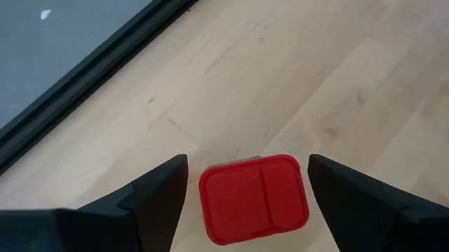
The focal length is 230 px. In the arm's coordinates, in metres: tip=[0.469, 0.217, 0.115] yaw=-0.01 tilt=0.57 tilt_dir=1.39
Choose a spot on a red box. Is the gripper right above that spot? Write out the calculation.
Red box: at (251, 189)
Spot straight below the gripper: (237, 169)
Error right in the picture ≈ 0.008 m
Error up in the picture ≈ -0.012 m
Picture right, in the arm's axes = (cos(yaw), sin(yaw)) = (cos(-0.01), sin(-0.01)) = (1.000, -0.010)
Picture up, in the arm's axes = (-sin(yaw), cos(yaw)) = (0.010, 1.000)
Move = error right · picture right + error up · picture up = 0.008 · (1.000, -0.010) + (-0.012) · (0.010, 1.000) = (0.008, -0.012) m
Target = tip + move = (0.469, 0.217) + (0.008, -0.012) = (0.477, 0.205) m
Distance to move = √(0.008² + (-0.012)²) = 0.014 m
Lined up (within 0.02 m)? 0.014 < 0.02, so yes
